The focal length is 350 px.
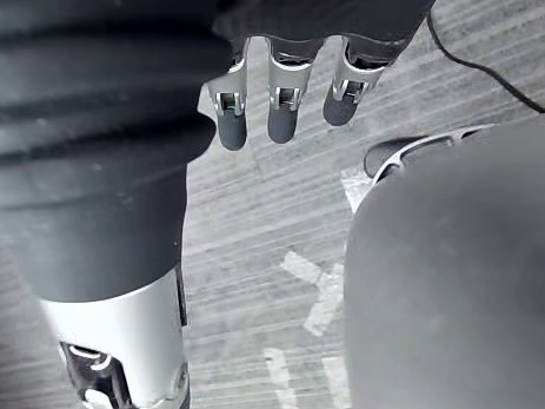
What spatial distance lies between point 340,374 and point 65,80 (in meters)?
0.765

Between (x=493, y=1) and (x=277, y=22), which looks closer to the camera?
(x=277, y=22)

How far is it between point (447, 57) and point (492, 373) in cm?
60.0

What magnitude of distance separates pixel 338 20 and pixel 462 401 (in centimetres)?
10.3

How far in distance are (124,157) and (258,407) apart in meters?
0.859

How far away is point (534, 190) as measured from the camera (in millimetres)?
125

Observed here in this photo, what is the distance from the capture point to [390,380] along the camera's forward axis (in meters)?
0.110

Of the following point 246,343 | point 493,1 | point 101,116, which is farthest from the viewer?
point 246,343

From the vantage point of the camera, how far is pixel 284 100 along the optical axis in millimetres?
181

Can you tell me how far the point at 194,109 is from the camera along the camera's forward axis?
61 millimetres

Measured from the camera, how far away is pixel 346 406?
0.708 meters

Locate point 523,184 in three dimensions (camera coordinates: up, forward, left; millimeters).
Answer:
(6, 130, -84)

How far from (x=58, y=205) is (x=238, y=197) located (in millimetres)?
659

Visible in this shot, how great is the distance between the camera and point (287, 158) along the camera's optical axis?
0.664m

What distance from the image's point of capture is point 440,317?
0.108m

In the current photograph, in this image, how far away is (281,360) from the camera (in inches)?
28.89

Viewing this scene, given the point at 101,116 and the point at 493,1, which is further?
the point at 493,1

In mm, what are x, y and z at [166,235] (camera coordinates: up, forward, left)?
(-6, 63, 19)

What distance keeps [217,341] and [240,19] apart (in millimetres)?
787

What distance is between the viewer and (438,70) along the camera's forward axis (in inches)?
23.20

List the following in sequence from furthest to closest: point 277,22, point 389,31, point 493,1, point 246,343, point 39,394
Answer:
point 39,394, point 246,343, point 493,1, point 389,31, point 277,22

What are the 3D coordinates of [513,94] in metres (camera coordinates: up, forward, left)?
(0.158, 0.570, -0.351)

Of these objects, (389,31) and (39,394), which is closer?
(389,31)
